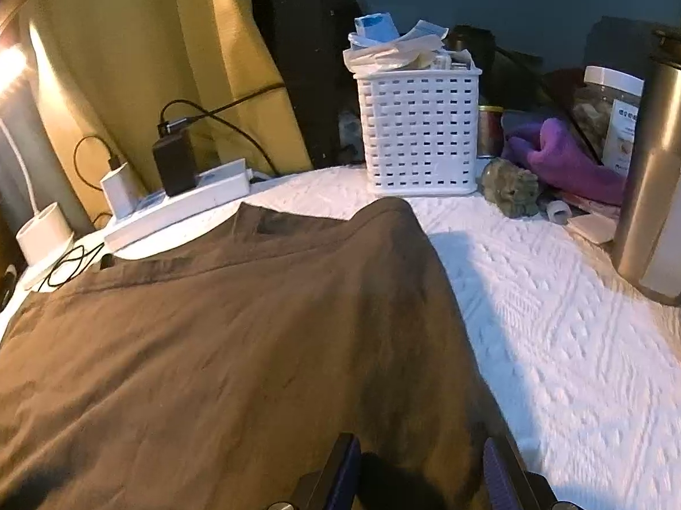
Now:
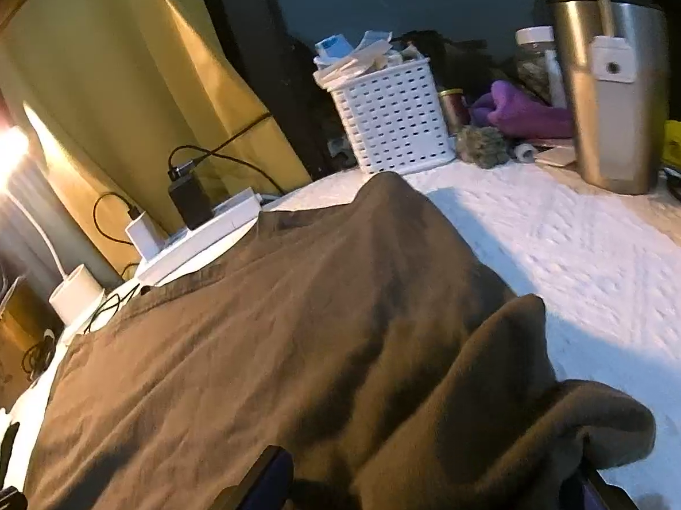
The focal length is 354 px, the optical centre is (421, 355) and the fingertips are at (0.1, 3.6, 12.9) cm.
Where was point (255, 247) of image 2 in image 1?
[227, 248]
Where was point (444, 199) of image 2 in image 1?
[454, 250]
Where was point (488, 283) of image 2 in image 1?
[481, 406]
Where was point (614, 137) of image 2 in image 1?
[674, 249]
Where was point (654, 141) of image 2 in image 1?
out of view
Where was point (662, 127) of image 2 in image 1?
out of view
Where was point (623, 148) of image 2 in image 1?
[678, 263]
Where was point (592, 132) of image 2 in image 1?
[650, 229]
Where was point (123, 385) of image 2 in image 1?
[65, 382]
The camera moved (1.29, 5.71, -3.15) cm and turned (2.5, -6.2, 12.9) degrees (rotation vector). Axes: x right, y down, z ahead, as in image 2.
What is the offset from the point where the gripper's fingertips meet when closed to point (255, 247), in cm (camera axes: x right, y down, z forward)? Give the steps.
Match in image 1: (227, 248)
Lens distortion: too large to triangulate
Depth ≈ 27.9 cm
Right of the camera ≈ -14.6 cm
Down from the camera ≈ -9.5 cm
From the fingertips = (right, down, depth) - fingertips = (-14.6, -9.5, 27.9) - (0.1, 3.6, 12.9) = (-14.7, -13.1, 15.0) cm
Between the fingers? no
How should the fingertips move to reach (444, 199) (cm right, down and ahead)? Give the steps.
Match in image 1: (454, 250)
Lens distortion: too large to triangulate
Depth ≈ 26.5 cm
Right of the camera ≈ 1.8 cm
Down from the camera ≈ -12.5 cm
From the fingertips = (right, down, depth) - fingertips = (1.8, -12.5, 26.5) - (0.1, 3.6, 12.9) = (1.7, -16.1, 13.6) cm
Between the fingers? no
